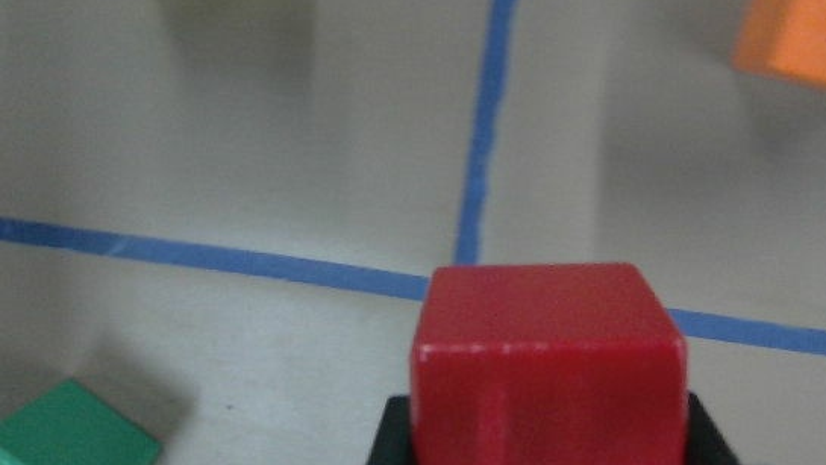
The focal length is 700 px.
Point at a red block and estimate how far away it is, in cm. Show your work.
Location: (550, 367)
Edge pixels: (412, 402), (685, 402)
Span in the image = 685 − 412 = 273 px
Physical span ≈ 5.0 cm
Depth = focal length × physical span ÷ span in the image = 700 × 5.0 ÷ 273 = 12.8 cm
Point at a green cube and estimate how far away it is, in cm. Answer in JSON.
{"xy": [76, 458], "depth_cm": 25.8}
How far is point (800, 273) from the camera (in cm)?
25.4
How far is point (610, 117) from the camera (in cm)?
25.0
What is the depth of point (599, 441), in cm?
13.1
